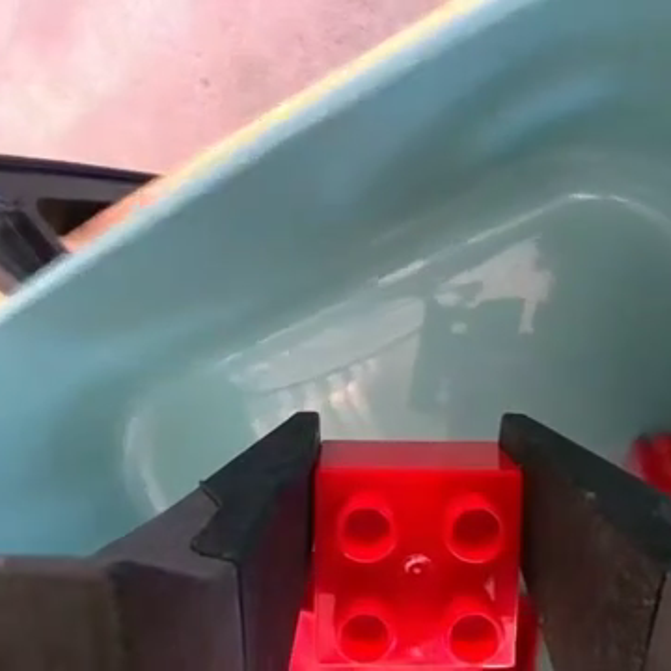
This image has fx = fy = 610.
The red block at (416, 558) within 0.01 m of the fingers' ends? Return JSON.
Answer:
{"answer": false}
